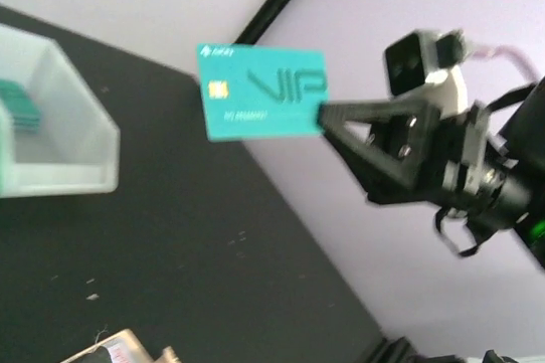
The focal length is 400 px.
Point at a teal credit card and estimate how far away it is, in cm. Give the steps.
Location: (260, 91)
Edges: (261, 48), (267, 137)
Span in pixels = sqrt((267 - 261)^2 + (137 - 48)^2) = 89 px
Physical span: about 5.4 cm
Distance = focal length * physical span / span in pixels = 400 * 5.4 / 89 = 24.3 cm
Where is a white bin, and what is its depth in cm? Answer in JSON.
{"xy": [70, 156], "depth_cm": 44.4}
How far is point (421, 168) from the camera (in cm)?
26.8
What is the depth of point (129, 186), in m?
0.501
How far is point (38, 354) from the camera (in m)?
0.303
